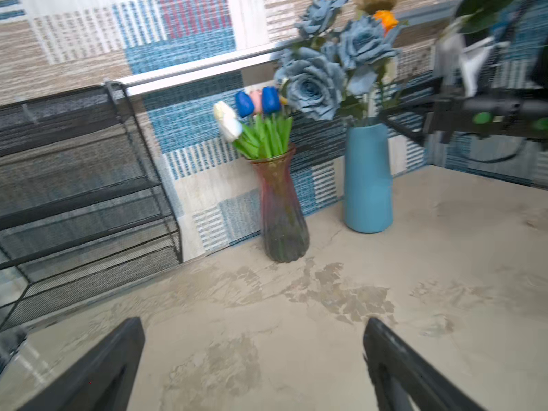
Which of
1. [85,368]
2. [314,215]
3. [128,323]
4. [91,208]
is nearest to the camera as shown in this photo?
[85,368]

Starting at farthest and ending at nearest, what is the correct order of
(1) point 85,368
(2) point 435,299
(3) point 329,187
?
(3) point 329,187, (2) point 435,299, (1) point 85,368

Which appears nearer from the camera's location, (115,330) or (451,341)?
(115,330)

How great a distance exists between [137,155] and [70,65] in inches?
6.58

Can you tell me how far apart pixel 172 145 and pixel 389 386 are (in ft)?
1.631

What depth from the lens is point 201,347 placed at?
0.353 metres

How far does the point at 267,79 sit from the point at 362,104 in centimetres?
21.5

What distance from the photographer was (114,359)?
0.074 m

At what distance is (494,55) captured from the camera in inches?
12.91

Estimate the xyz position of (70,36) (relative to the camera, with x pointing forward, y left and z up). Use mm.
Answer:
(340, 334, 260)

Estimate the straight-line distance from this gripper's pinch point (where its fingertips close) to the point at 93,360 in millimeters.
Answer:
55

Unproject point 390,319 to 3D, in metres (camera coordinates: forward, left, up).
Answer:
(0.350, -0.165, -0.152)

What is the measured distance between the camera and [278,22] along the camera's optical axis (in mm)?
476

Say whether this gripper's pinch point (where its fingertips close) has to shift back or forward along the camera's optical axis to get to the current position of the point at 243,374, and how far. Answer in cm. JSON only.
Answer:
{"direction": "forward", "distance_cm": 21.6}

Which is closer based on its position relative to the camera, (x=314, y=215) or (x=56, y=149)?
(x=56, y=149)

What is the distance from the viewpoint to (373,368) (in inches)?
3.71

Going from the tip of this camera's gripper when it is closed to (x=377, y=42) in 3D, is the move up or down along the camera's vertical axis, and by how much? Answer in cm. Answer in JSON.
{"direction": "up", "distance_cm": 28.3}

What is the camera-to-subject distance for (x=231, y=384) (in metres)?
0.303

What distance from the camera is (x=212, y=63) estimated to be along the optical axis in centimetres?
42.3

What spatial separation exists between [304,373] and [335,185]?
0.483m

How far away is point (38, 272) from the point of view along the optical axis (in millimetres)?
421

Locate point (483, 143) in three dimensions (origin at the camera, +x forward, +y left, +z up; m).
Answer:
(0.670, -0.558, 0.156)

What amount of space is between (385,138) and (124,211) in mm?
545

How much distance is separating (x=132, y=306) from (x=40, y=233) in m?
0.223

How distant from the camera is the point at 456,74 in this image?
36.6cm

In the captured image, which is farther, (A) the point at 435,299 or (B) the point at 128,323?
(A) the point at 435,299

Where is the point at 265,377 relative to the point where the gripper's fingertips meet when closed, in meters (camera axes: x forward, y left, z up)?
(0.210, 0.003, -0.162)
